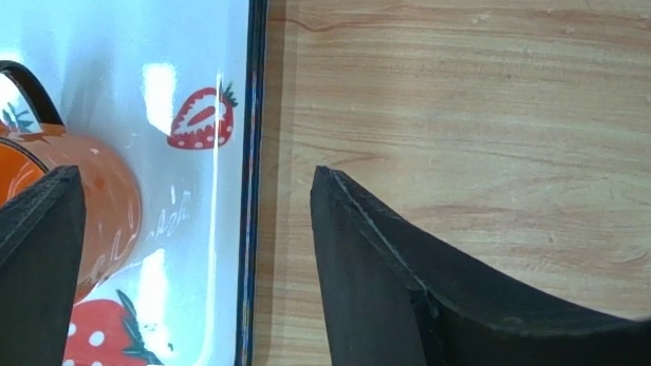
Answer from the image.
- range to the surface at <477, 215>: 0.341 m.
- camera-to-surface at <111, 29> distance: 0.341 m.
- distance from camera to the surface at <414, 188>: 0.342 m.
